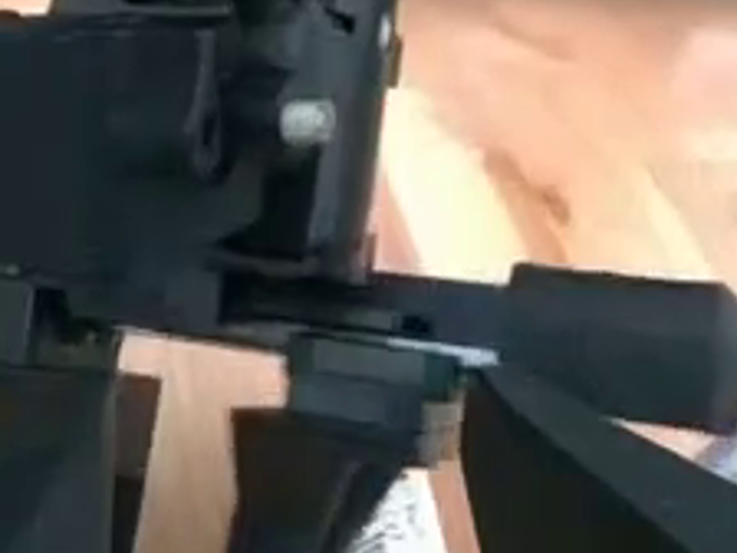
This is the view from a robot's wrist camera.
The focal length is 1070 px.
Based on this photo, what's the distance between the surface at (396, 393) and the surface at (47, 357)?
approx 6.2 centimeters

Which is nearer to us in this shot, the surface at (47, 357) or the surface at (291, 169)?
It's the surface at (291, 169).

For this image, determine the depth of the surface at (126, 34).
It's roughly 12.5 centimeters from the lens.

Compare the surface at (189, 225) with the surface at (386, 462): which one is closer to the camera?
The surface at (189, 225), I think.

